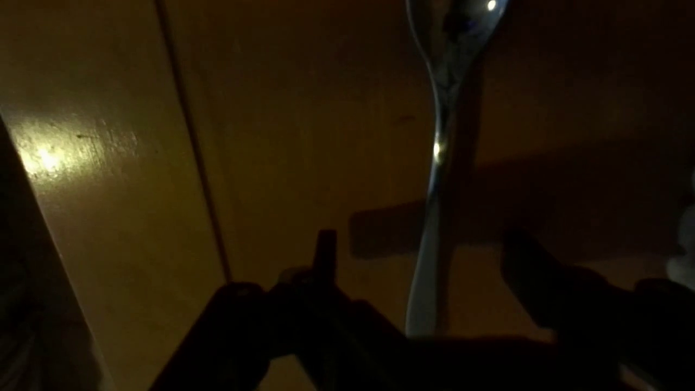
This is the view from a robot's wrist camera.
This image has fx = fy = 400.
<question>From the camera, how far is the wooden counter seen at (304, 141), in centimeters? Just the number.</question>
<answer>15.6</answer>
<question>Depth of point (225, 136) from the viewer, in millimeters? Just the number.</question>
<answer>158</answer>
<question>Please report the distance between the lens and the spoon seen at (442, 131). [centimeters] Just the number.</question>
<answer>14.8</answer>
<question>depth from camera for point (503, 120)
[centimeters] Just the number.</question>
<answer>14.6</answer>
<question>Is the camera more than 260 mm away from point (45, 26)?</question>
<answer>no</answer>
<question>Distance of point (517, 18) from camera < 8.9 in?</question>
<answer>yes</answer>
